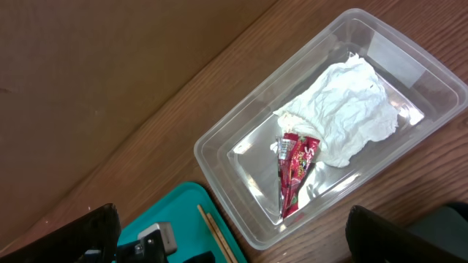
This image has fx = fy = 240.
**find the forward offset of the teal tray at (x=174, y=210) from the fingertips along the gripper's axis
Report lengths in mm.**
~303 mm.

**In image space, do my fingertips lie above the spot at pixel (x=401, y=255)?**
Yes.

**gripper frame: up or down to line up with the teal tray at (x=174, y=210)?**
Down.

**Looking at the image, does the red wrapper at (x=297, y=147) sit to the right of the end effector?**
Yes.

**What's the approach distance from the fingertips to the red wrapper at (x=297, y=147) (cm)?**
~25.0 cm.

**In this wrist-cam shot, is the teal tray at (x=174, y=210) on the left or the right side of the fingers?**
Left.

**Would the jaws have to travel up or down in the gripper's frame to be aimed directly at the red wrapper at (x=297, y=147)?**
Down.

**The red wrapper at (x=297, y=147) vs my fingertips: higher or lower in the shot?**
Higher.

